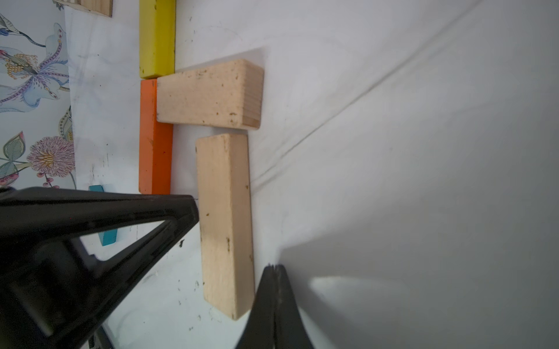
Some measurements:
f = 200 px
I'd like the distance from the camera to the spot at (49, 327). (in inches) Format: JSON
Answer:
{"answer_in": 2.9}
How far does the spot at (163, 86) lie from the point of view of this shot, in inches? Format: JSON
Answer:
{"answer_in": 5.2}
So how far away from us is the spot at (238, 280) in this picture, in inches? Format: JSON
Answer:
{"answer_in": 3.8}
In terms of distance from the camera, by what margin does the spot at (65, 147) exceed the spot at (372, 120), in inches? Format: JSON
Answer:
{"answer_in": 15.9}
